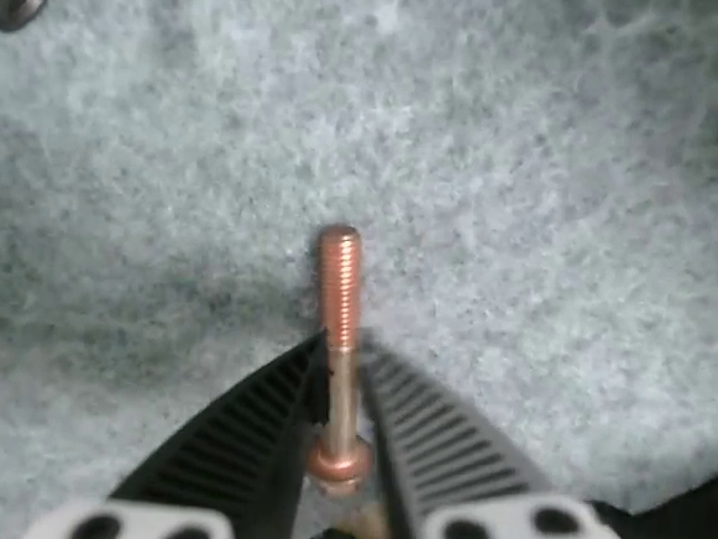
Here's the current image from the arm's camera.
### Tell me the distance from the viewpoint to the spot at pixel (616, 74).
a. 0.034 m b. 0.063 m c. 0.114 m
c.

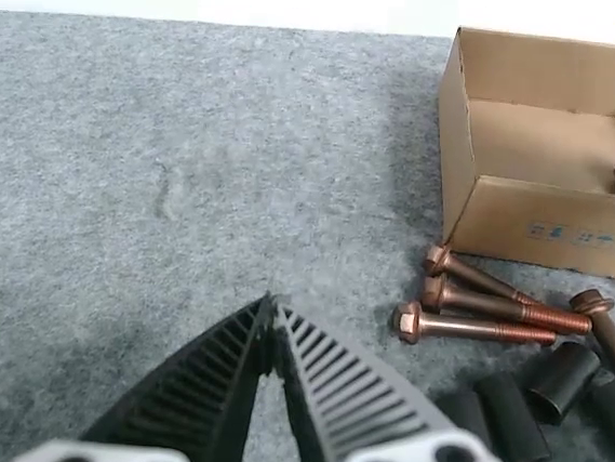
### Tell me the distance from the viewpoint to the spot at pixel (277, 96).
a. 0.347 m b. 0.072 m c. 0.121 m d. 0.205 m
a.

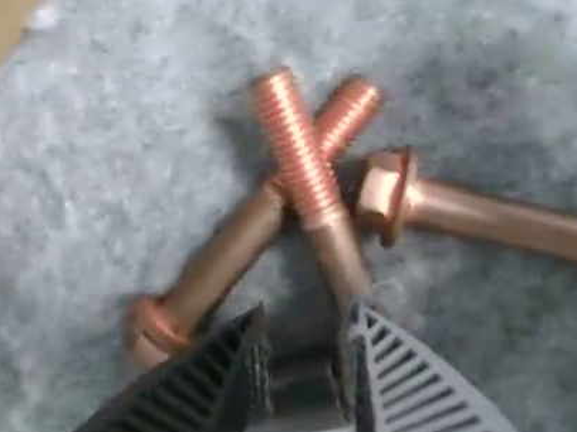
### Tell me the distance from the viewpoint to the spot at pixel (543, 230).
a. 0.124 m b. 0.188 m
a.

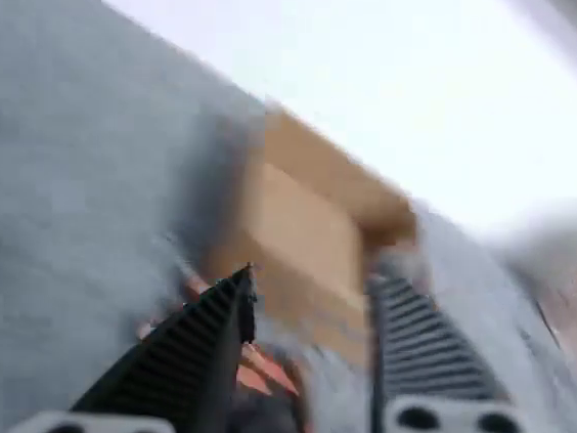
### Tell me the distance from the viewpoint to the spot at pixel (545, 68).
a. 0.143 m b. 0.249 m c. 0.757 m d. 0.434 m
d.

